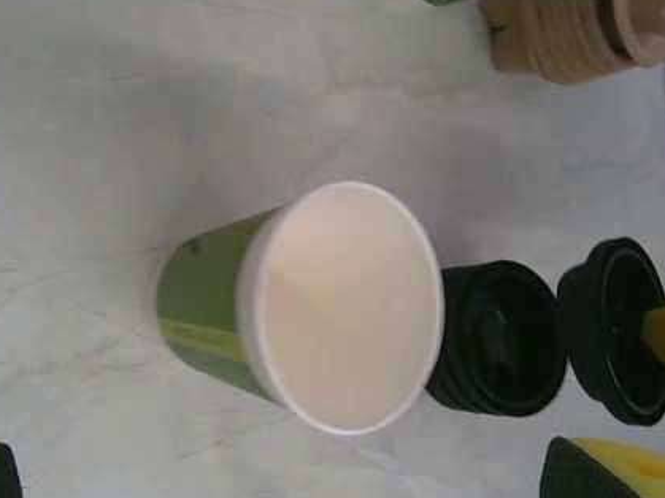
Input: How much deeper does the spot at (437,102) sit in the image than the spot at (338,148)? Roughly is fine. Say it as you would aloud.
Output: sixty-two millimetres
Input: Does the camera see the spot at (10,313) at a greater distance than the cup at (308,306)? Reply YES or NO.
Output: NO
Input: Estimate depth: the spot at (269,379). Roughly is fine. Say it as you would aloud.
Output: one hundred ninety-six millimetres
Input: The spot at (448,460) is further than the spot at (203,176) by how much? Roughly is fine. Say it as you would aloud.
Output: one hundred twelve millimetres
